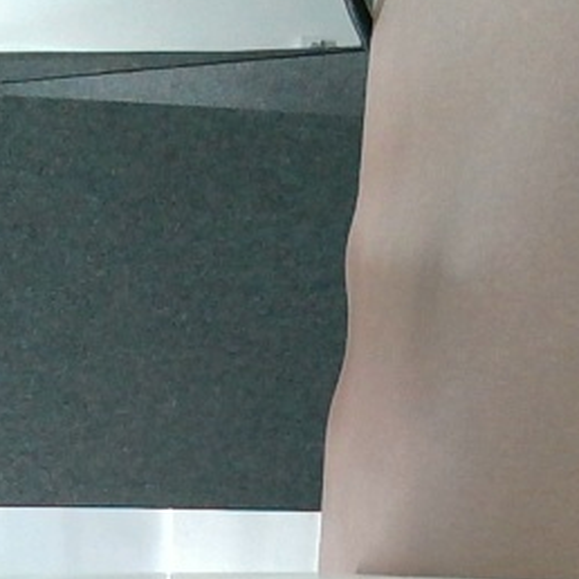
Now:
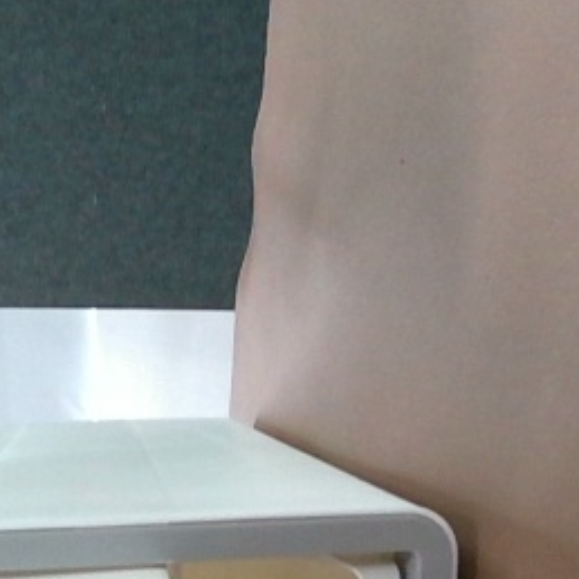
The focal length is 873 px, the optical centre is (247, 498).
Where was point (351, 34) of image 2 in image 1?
[498, 8]
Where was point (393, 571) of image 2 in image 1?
out of view
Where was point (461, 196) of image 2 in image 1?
out of view
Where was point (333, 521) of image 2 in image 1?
out of view
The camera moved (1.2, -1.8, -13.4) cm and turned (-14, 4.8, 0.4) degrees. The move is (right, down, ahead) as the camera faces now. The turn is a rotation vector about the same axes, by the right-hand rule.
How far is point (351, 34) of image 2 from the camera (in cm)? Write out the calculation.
Match in image 1: (498, 8)
Lens distortion: too large to triangulate
Estimated depth ~ 36.1 cm
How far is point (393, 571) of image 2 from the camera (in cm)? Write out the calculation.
Match in image 1: out of view, so can't triangulate
Estimated depth ~ 25.6 cm
